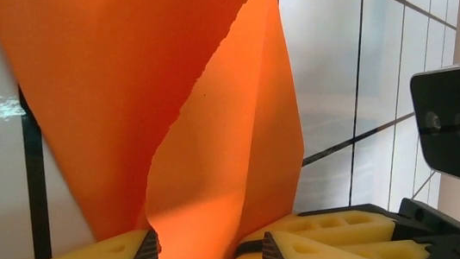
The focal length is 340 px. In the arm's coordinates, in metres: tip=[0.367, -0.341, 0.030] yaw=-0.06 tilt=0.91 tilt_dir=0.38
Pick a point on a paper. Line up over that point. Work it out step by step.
Paper: pixel (146, 53)
Spot straight below the gripper: (172, 230)
Offset right in the image: about -0.006 m
Offset up in the image: about 0.053 m
Image right, in the arm's axes = (cos(yaw), sin(yaw)) = (cos(-0.06), sin(-0.06)) = (0.998, -0.060)
Image up, in the arm's axes = (-sin(yaw), cos(yaw)) = (0.060, 0.998)
Move = offset right * image right + offset up * image up = -0.006 * (0.998, -0.060) + 0.053 * (0.060, 0.998) = (-0.003, 0.053) m
New position = tip + move = (0.367, -0.341) + (-0.003, 0.053) = (0.364, -0.288) m
Length of the move = sqrt((-0.003)^2 + 0.053^2) = 0.053 m
Lined up before the move (within 0.02 m)? 0.053 >= 0.02, so no
